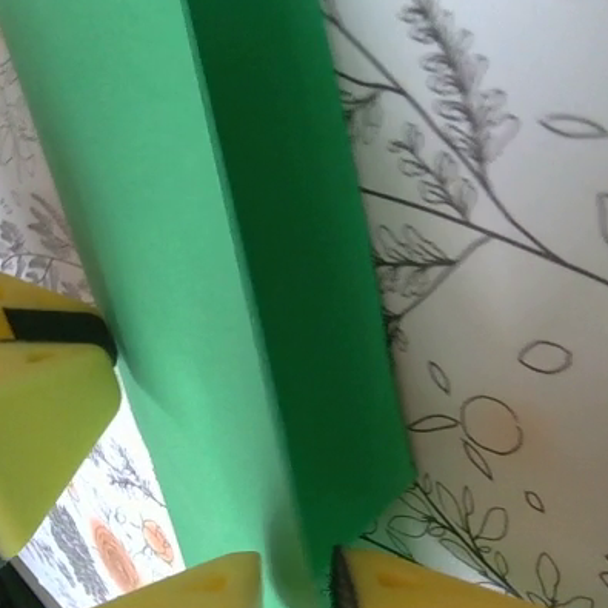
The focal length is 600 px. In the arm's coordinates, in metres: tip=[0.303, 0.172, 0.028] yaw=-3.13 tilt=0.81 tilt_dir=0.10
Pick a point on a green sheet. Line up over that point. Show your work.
Green sheet: at (185, 108)
Spot straight below the gripper: (301, 576)
Gap right in the picture ≈ -0.022 m
Gap up in the picture ≈ 0.066 m
Picture right, in the arm's axes = (cos(yaw), sin(yaw)) = (cos(-3.13), sin(-3.13)) = (-1.000, -0.012)
Picture up, in the arm's axes = (-sin(yaw), cos(yaw)) = (0.012, -1.000)
Move = gap right · picture right + gap up · picture up = -0.022 · (-1.000, -0.012) + 0.066 · (0.012, -1.000) = (0.023, -0.066) m
Target = tip + move = (0.303, 0.172) + (0.023, -0.066) = (0.326, 0.106) m
Distance to move = √(0.023² + (-0.066)²) = 0.070 m
Lined up to begin with (within 0.02 m)? 0.070 ≥ 0.02, so no
